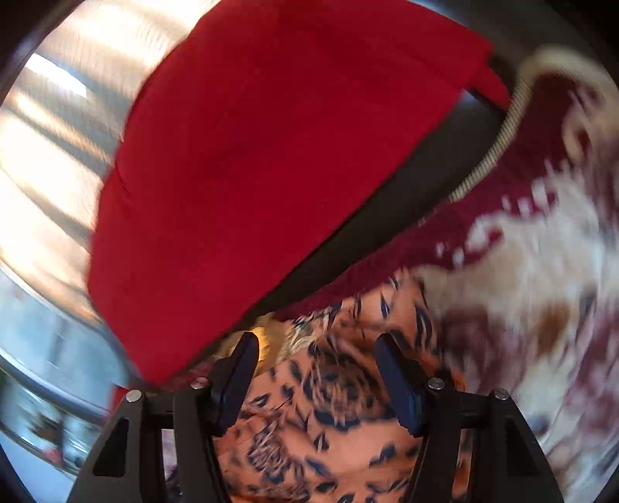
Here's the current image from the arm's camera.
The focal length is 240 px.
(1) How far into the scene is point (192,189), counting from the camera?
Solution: ~33 cm
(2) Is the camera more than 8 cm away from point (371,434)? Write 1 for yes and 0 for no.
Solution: 1
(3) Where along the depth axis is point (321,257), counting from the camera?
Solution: ~31 cm
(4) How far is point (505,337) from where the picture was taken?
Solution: ~13 cm
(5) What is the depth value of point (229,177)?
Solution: ~30 cm
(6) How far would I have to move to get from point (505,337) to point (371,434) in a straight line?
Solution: ~12 cm
